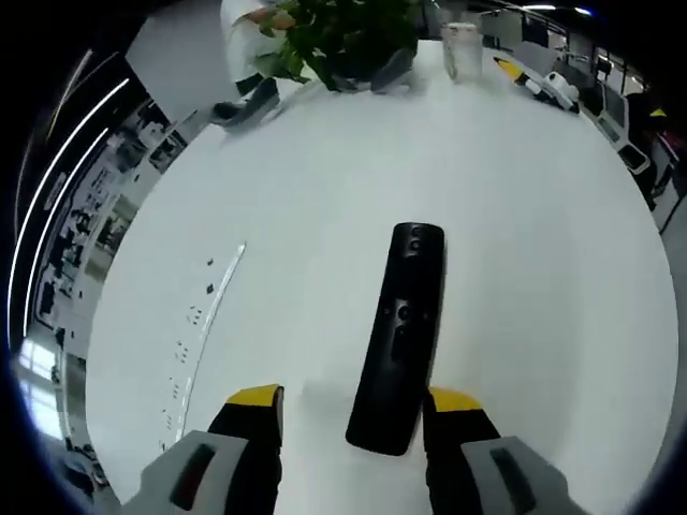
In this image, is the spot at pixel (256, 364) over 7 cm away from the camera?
Yes

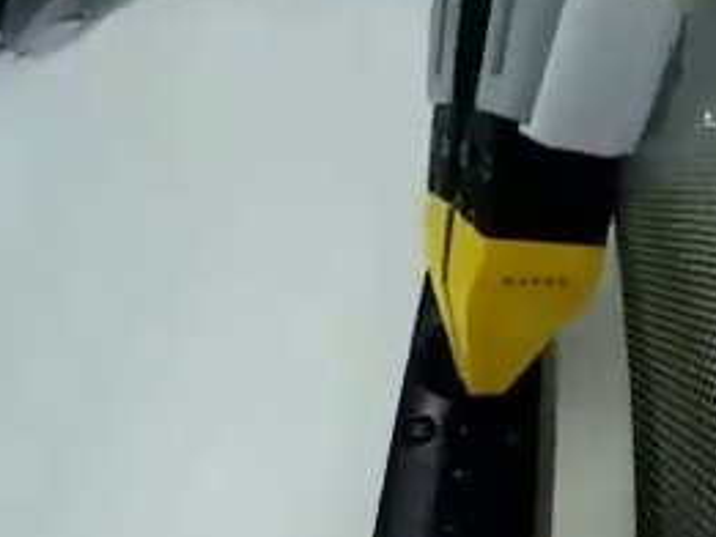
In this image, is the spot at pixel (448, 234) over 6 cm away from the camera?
Yes

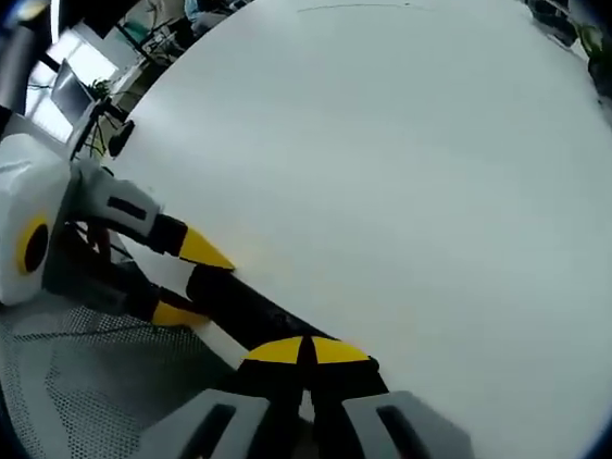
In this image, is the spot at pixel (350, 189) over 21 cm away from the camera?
No

